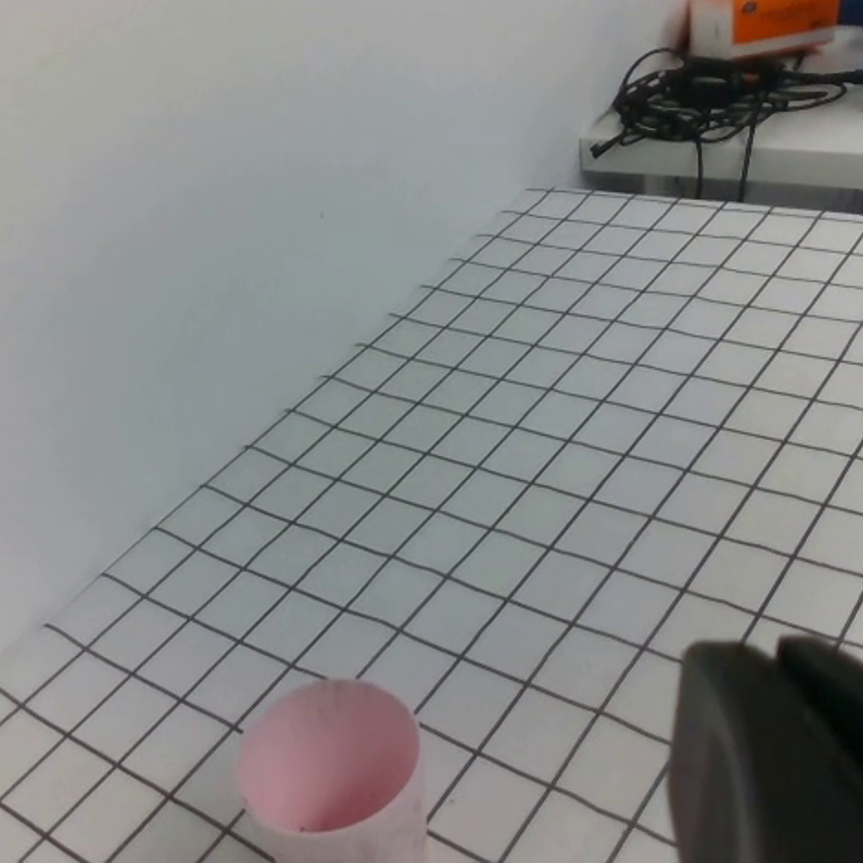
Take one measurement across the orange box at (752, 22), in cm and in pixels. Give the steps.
True size ≈ 13.8 cm
Edges: (689, 22), (836, 22)
Apparent size = 836 - 689 = 147 px
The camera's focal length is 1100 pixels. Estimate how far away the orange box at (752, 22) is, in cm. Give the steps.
Depth = focal length × true size / apparent size = 1100 × 13.8 / 147 = 103.3 cm
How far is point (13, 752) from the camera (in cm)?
59.7
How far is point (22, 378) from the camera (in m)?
0.601
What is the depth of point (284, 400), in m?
0.801
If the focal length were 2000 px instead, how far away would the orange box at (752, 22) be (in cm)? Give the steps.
Depth = focal length × true size / apparent size = 2000 × 13.8 / 147 = 187.8 cm
